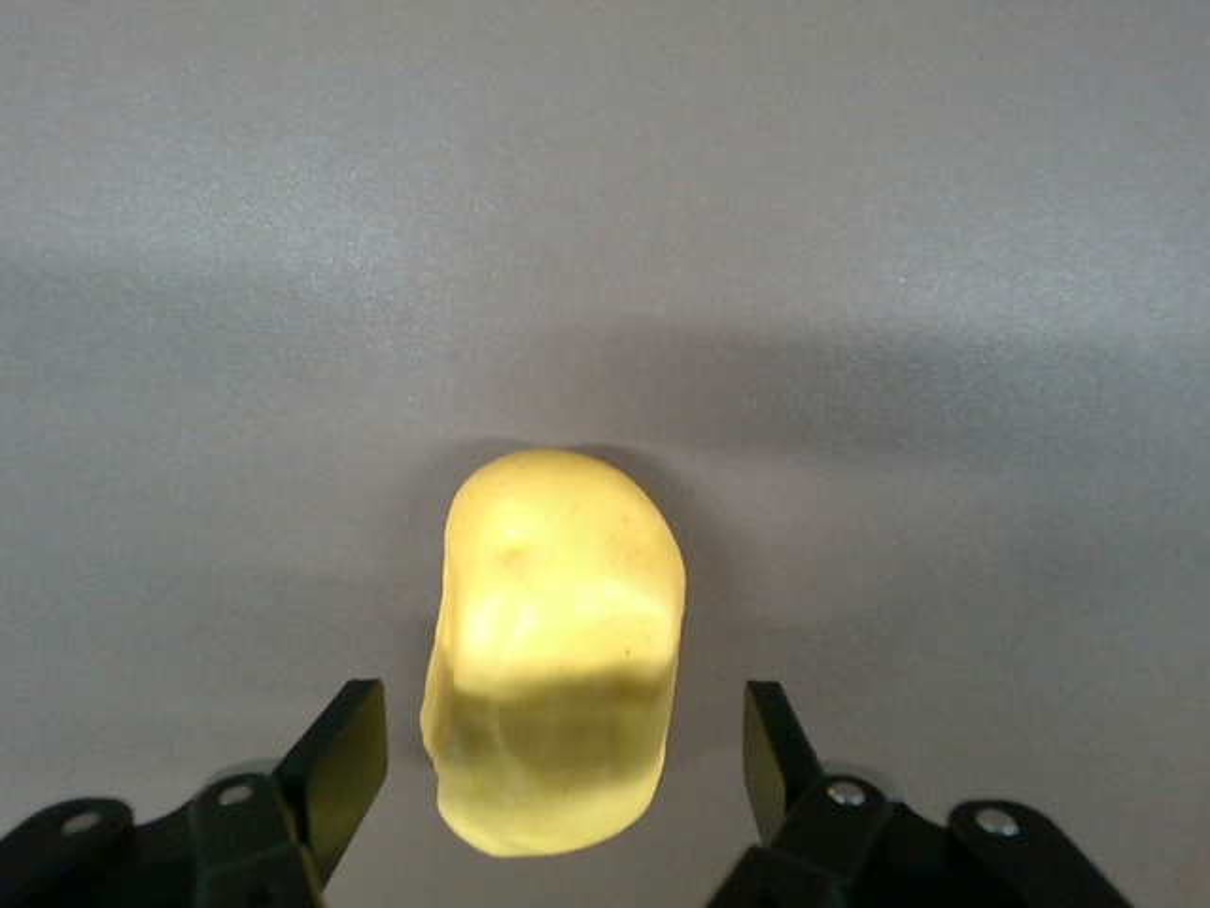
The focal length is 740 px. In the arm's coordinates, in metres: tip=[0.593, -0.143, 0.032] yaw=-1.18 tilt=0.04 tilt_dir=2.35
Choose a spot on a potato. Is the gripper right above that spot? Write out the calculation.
Potato: at (553, 651)
Spot straight below the gripper: (564, 739)
Offset right in the picture ≈ 0.000 m
Offset up in the picture ≈ 0.026 m
Picture right, in the arm's axes = (cos(yaw), sin(yaw)) = (cos(-1.18), sin(-1.18)) = (0.381, -0.925)
Picture up, in the arm's axes = (-sin(yaw), cos(yaw)) = (0.925, 0.381)
Move = offset right × picture right + offset up × picture up = 0.000 × (0.381, -0.925) + 0.026 × (0.925, 0.381) = (0.024, 0.010) m
Goal = tip + move = (0.593, -0.143) + (0.024, 0.010) = (0.617, -0.133) m
Distance to move = √(0.024² + 0.010²) = 0.026 m
Lined up (within 0.02 m)? 0.026 ≥ 0.02, so no
